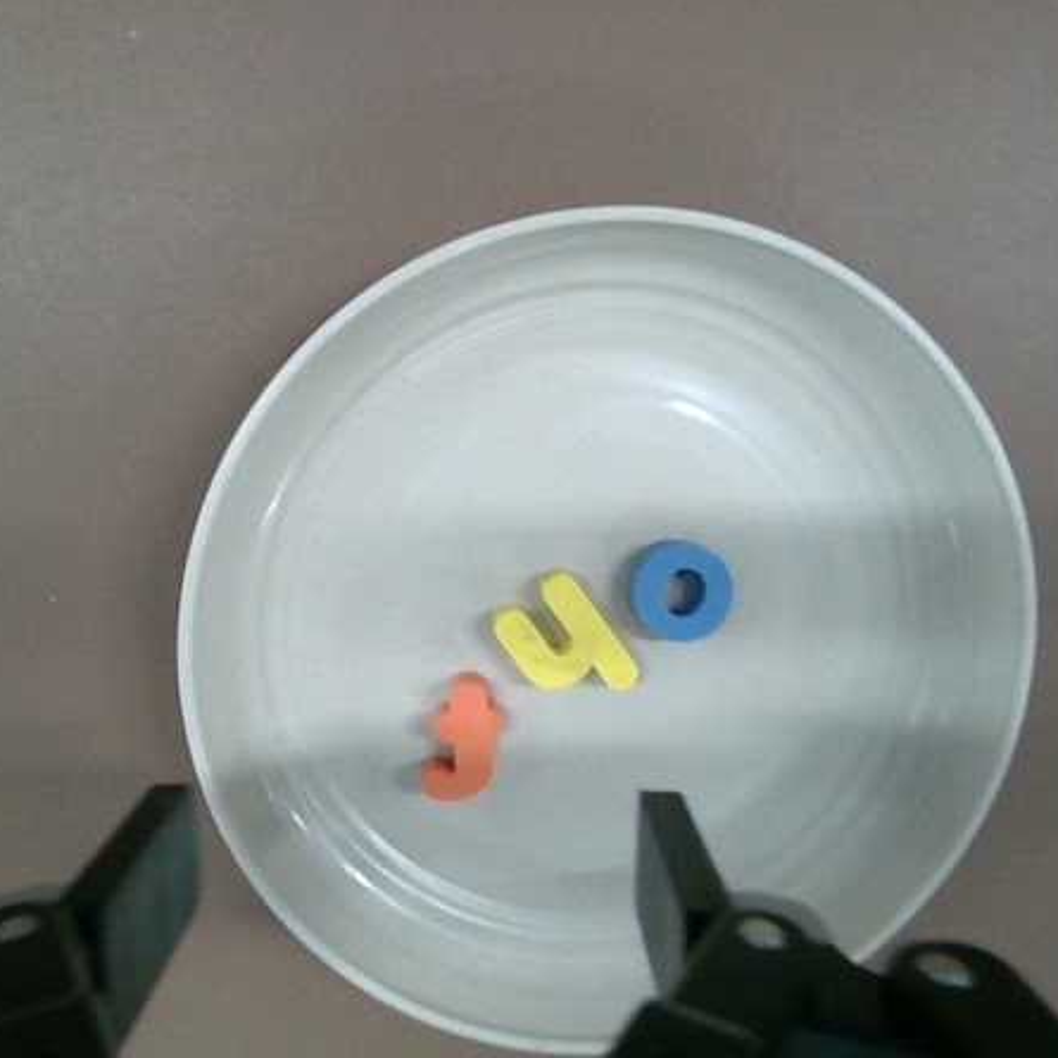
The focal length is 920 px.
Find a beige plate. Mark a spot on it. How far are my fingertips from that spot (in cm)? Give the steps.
Where the fingertips would meet: pixel (423, 826), depth ≈ 16.4 cm
Beige plate: pixel (312, 464), depth ≈ 21.2 cm
Ahead = object depth − fingertip depth = 21.2 − 16.4 = 4.8 cm
Right of the fingertips ≈ -2.9 cm
Down from the fingertips ≈ -6.6 cm
Total distance = √(ahead² + right² + down²) = √(4.8² + (-2.9)² + (-6.6)²) = 8.7 cm
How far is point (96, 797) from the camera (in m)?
0.229
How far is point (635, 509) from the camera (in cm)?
22.6
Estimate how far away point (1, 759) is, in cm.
22.6
